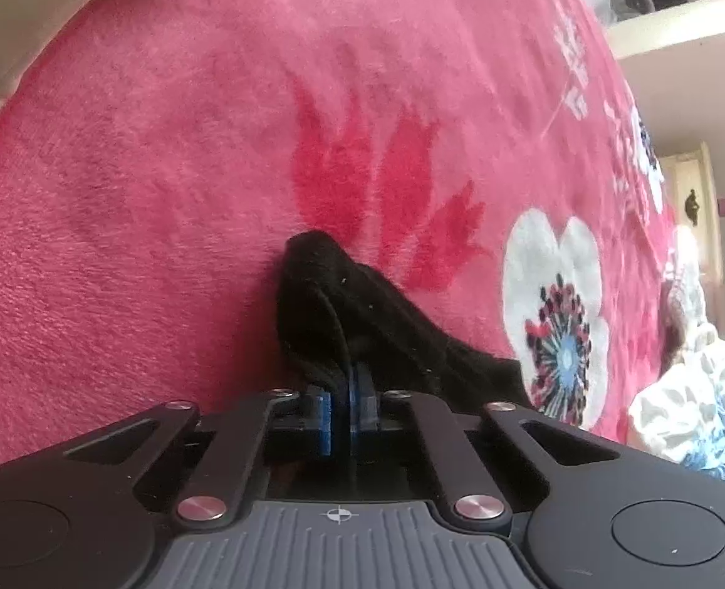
**Say the depth of the spot at column 373, row 438. (in centimetres) A rough figure will do. Leave out the unit.**
11

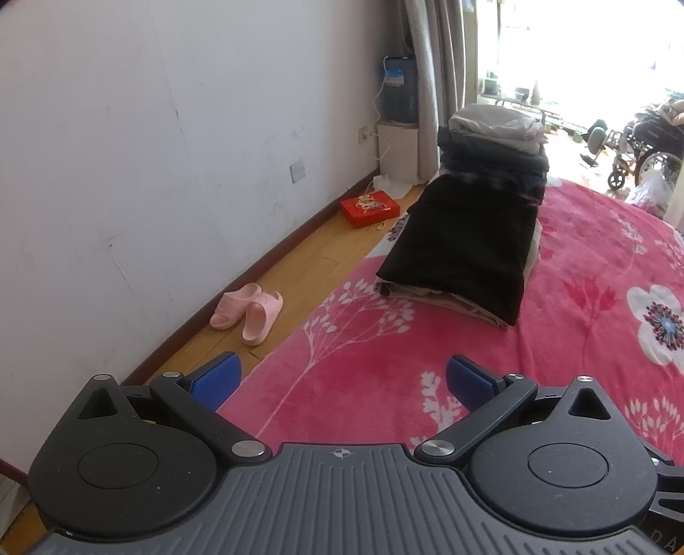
**Say the depth of the spot at column 393, row 37. (in centimetres) A rough figure will do. Leave out the unit.**
132

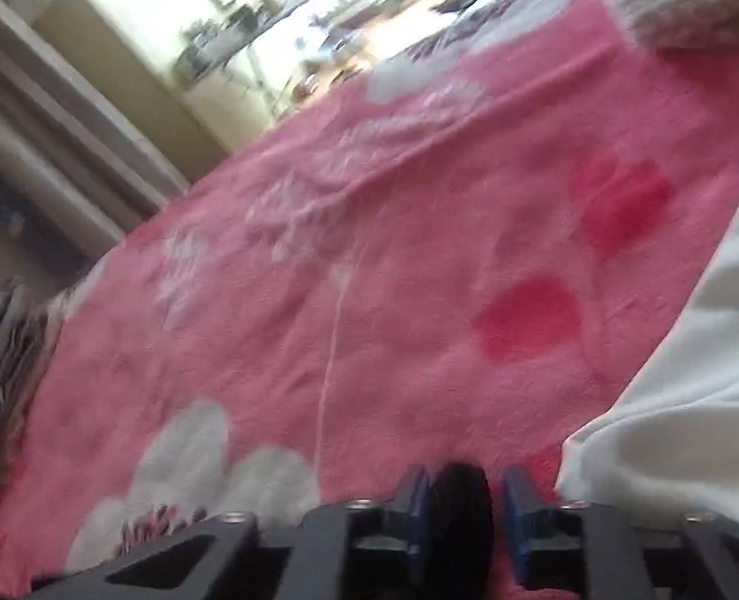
**Say the depth of the spot at column 415, row 435. (in centimetres) A rough figure will do. Leave out the unit.**
22

